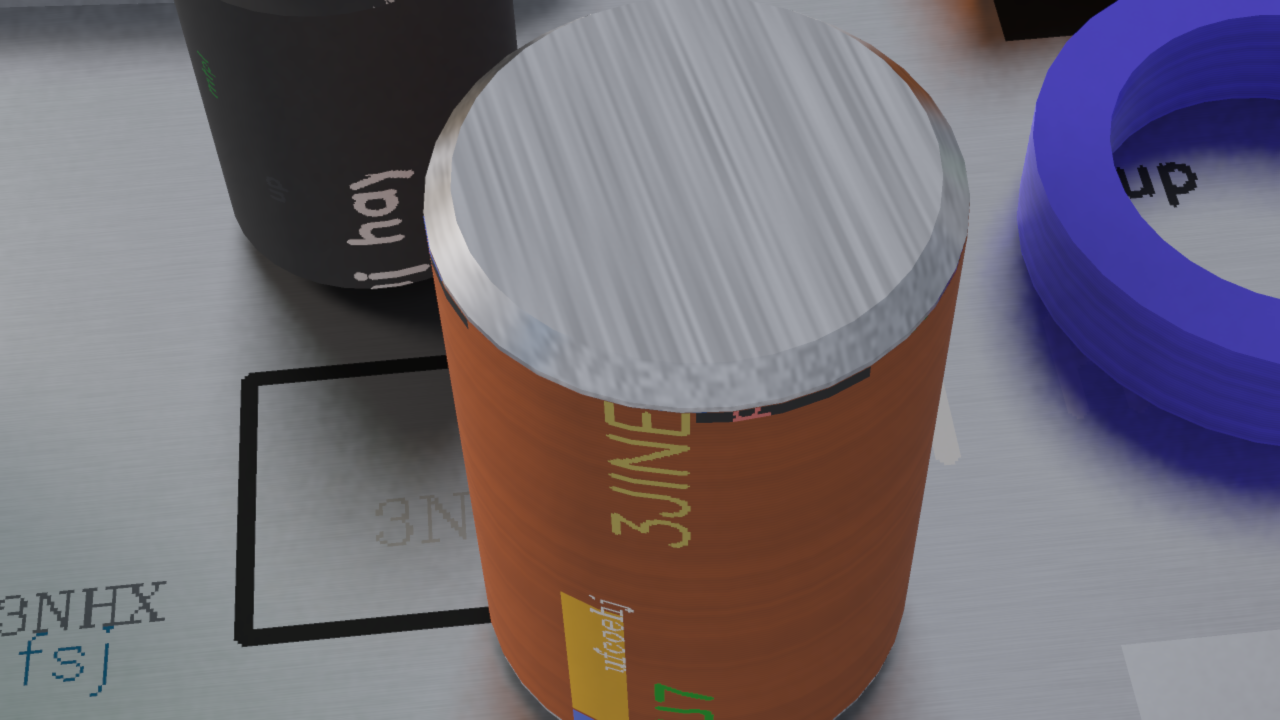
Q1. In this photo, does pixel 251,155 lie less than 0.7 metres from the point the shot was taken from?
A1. yes

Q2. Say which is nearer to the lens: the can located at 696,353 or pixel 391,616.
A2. the can located at 696,353

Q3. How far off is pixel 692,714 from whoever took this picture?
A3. 0.314 metres

